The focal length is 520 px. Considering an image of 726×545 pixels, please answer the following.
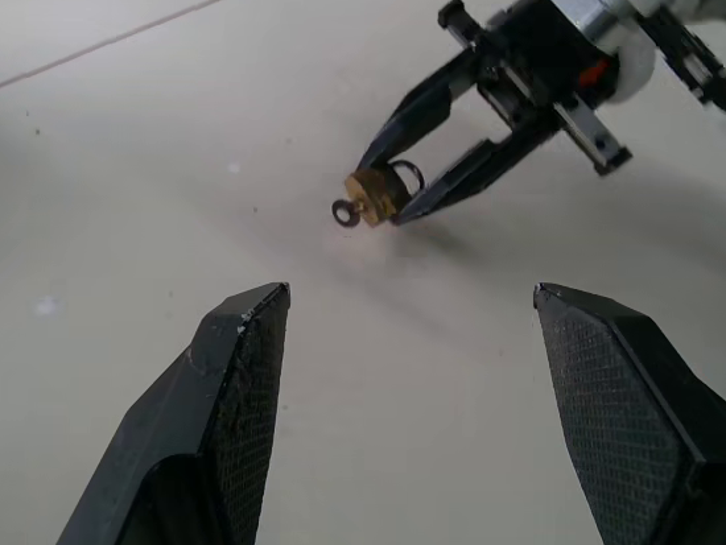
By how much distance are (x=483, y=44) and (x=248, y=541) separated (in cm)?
18.9

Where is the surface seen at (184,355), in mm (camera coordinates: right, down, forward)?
(-24, 11, 72)

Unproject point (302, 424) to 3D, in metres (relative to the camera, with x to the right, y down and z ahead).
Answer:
(-0.018, 0.045, 0.154)

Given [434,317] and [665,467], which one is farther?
[434,317]

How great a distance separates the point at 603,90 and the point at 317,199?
0.127 metres

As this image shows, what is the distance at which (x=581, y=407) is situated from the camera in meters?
0.083

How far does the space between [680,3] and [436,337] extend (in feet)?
0.476

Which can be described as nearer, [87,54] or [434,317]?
[434,317]

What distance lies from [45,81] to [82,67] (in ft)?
0.065

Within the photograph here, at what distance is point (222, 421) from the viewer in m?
0.064

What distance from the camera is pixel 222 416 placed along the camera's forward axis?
64mm

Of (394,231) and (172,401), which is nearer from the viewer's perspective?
(172,401)

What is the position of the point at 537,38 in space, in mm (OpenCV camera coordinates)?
(64, -86, 187)

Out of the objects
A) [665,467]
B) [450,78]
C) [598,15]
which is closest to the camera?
[665,467]

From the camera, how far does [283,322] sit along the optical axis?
3.86 inches

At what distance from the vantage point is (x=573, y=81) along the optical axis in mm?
185

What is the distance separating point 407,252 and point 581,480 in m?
0.149

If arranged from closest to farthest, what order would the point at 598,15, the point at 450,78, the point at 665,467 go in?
the point at 665,467 → the point at 598,15 → the point at 450,78

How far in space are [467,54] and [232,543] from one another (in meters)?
0.200

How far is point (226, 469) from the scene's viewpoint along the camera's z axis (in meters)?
0.065

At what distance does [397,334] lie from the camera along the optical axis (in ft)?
0.647

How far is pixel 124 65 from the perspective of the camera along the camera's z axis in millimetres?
263

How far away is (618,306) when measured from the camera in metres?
0.083
